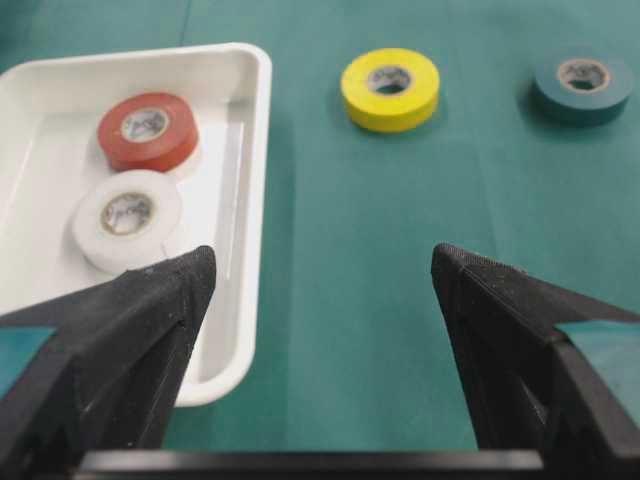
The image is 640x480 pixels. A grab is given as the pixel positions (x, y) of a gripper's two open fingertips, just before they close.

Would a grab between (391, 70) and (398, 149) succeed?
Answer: No

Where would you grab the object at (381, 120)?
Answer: [[333, 97], [446, 93]]

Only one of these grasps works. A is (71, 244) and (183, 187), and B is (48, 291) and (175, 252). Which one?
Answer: A

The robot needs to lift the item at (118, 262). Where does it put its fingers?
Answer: [[76, 257], [190, 198]]

